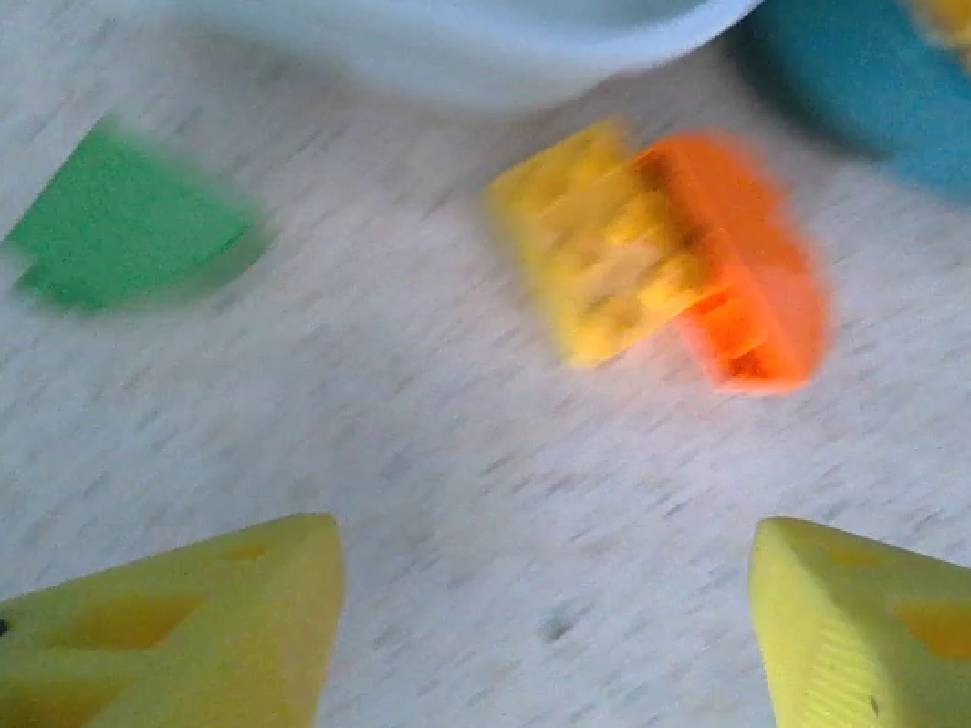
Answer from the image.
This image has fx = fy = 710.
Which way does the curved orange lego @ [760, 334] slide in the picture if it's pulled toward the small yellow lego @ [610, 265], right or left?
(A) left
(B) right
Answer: A
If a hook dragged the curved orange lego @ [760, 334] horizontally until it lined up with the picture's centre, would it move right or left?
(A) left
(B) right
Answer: A
